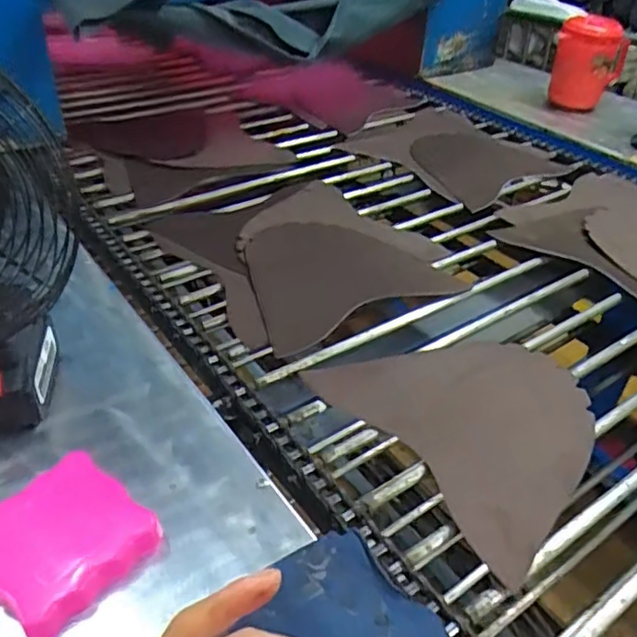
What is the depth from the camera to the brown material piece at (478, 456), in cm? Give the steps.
Opposite edges: (307, 370), (520, 586)
Actual span across the view ≈ 29.8 cm
Span in pixels = √((520 − 307)² + (586 − 370)²) = 303 px
Focal length ≈ 610 px
Depth = focal length × actual span / span in pixels = 610 × 29.8 / 303 = 60.0 cm
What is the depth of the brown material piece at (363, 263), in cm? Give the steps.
Opposite edges: (261, 316), (443, 248)
Actual span across the view ≈ 25.8 cm
Span in pixels = √((443 − 261)² + (316 − 248)²) = 194 px
Depth = focal length × actual span / span in pixels = 610 × 25.8 / 194 = 81.1 cm
